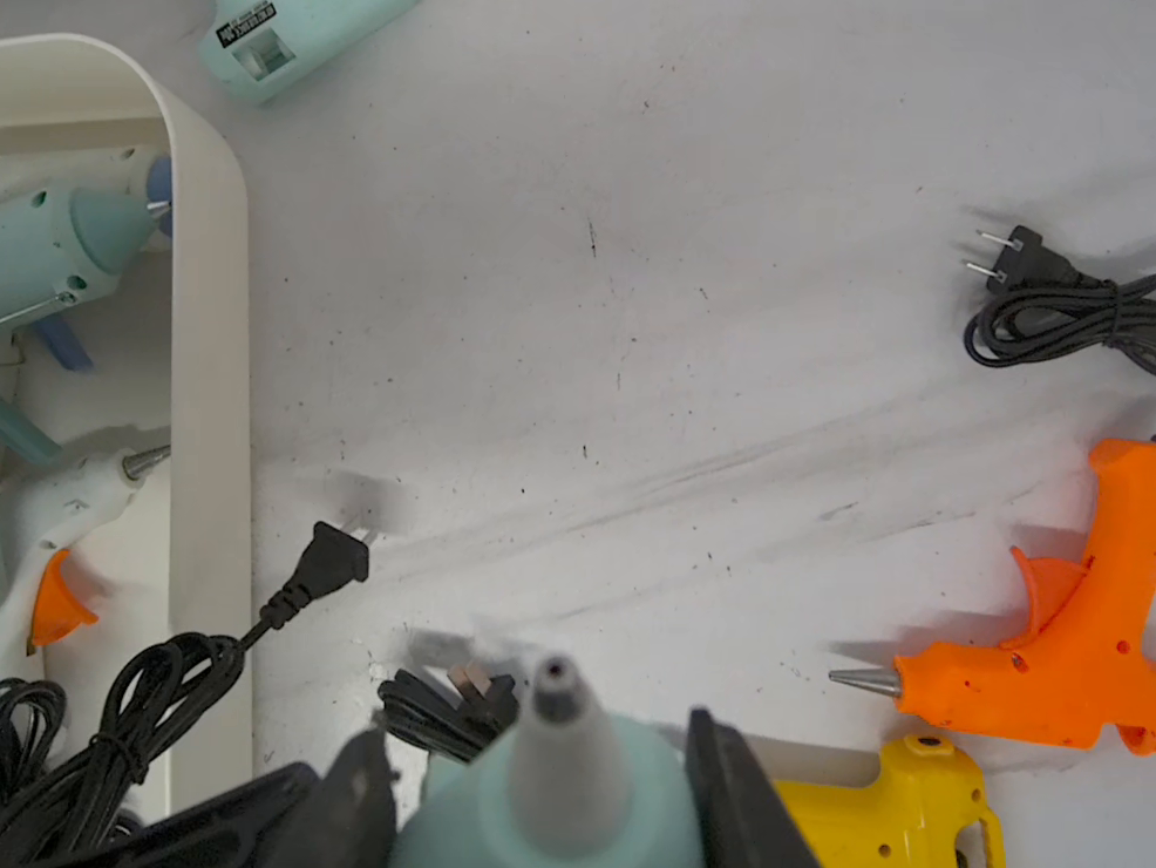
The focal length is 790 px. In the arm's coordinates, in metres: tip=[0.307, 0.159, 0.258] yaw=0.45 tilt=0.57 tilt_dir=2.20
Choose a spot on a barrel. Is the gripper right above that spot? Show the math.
Barrel: pixel (546, 865)
Spot straight below the gripper: (550, 772)
Gap right in the image ≈ 0.002 m
Gap up in the image ≈ 0.001 m
Image right, in the arm's axes = (cos(yaw), sin(yaw)) = (cos(0.45), sin(0.45)) = (0.900, 0.435)
Image up, in the arm's axes = (-sin(yaw), cos(yaw)) = (-0.435, 0.900)
Move = gap right × image right + gap up × image up = 0.002 × (0.900, 0.435) + 0.001 × (-0.435, 0.900) = (0.001, 0.002) m
Goal = tip + move = (0.307, 0.159) + (0.001, 0.002) = (0.308, 0.161) m
Distance to move = √(0.001² + 0.002²) = 0.002 m
Lined up (within 0.02 m)? 0.002 < 0.02, so yes
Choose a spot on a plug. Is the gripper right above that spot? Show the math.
Plug: pixel (326, 565)
Spot straight below the gripper: (550, 772)
Gap right in the image ≈ -0.120 m
Gap up in the image ≈ -0.021 m (measured in the arm's xy plane; from this camera angle, the point appears above the landing spot)
Image right, in the arm's axes = (cos(yaw), sin(yaw)) = (cos(0.45), sin(0.45)) = (0.900, 0.435)
Image up, in the arm's axes = (-sin(yaw), cos(yaw)) = (-0.435, 0.900)
Move = gap right × image right + gap up × image up = -0.120 × (0.900, 0.435) + (-0.021) × (-0.435, 0.900) = (-0.099, -0.071) m
Goal = tip + move = (0.307, 0.159) + (-0.099, -0.071) = (0.208, 0.088) m
Distance to move = √((-0.099)² + (-0.071)²) = 0.122 m
Lined up (within 0.02 m)? 0.122 ≥ 0.02, so no
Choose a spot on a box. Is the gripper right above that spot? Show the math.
Box: pixel (209, 302)
Spot straight below the gripper: (550, 772)
Gap right in the image ≈ -0.155 m
Gap up in the image ≈ 0.078 m
Image right, in the arm's axes = (cos(yaw), sin(yaw)) = (cos(0.45), sin(0.45)) = (0.900, 0.435)
Image up, in the arm's axes = (-sin(yaw), cos(yaw)) = (-0.435, 0.900)
Move = gap right × image right + gap up × image up = -0.155 × (0.900, 0.435) + 0.078 × (-0.435, 0.900) = (-0.173, 0.003) m
Goal = tip + move = (0.307, 0.159) + (-0.173, 0.003) = (0.134, 0.162) m
Distance to move = √((-0.173)² + 0.003²) = 0.173 m
Lined up (within 0.02 m)? 0.173 ≥ 0.02, so no
